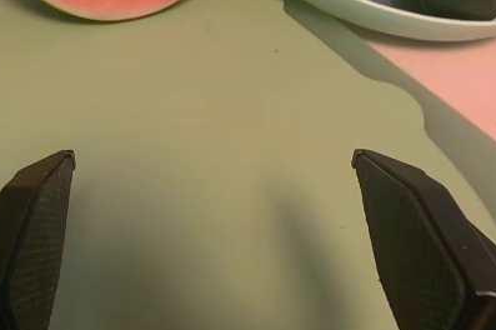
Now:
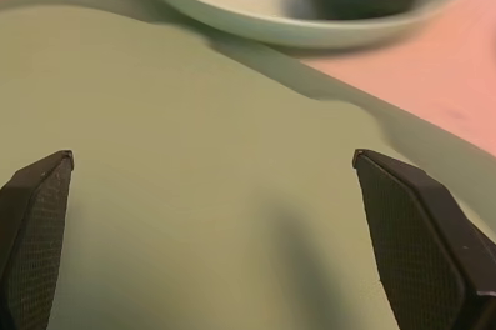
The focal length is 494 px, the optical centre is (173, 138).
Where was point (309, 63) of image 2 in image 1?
[375, 45]
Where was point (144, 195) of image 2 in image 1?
[192, 125]
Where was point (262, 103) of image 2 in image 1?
[320, 71]
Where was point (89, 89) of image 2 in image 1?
[165, 24]
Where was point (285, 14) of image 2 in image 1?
out of view
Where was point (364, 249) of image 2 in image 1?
hidden
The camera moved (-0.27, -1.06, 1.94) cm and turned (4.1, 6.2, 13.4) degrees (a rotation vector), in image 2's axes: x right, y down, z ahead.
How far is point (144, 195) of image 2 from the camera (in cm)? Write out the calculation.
In image 1: (192, 125)
Lens distortion: small
Without the rotation = (192, 125) rotated by (-4.1, -6.2, -13.4) degrees = (140, 162)
Parallax in y = 162 − 195 = -33 px
Pixels from centre = 162 − 138 = 24 px
Depth = (focal length × move down − pixels from centre × move ahead) ÷ parallax = (494 × (-1.06) − 24 × 1.94) ÷ (-33) = (-523.64 − 46.56) ÷ (-33) = -570.2 ÷ (-33) = 17.3 cm
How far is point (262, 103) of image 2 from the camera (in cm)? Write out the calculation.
In image 1: (320, 71)
Lens distortion: small
Without the rotation = (320, 71) rotated by (-4.1, -6.2, -13.4) degrees = (248, 83)
Parallax in y = 83 − 103 = -20 px
Pixels from centre = 83 − 138 = -55 px
Depth = (focal length × move down − pixels from centre × move ahead) ÷ parallax = (494 × (-1.06) − (-55) × 1.94) ÷ (-20) = (-523.64 − (-106.7)) ÷ (-20) = -416.94 ÷ (-20) = 20.8 cm
